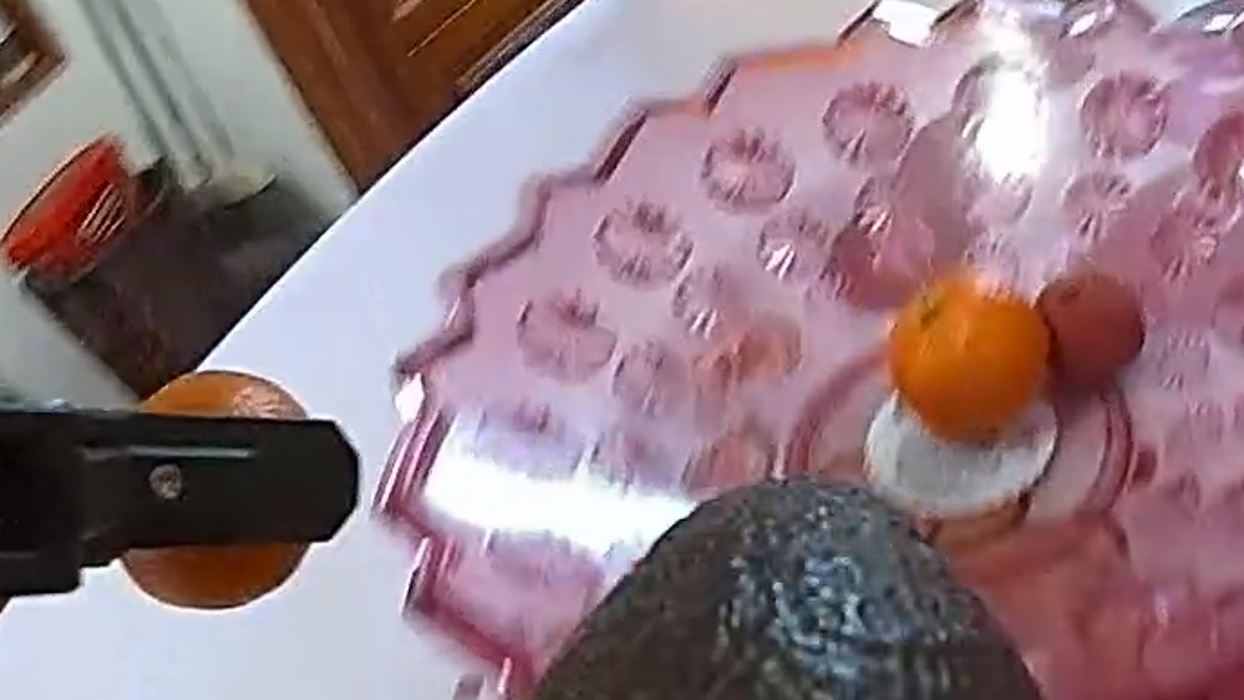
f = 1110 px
Measure the width of the tangerine at (x=971, y=348) from the image. Answer in cm.
=> Approximately 4.1 cm
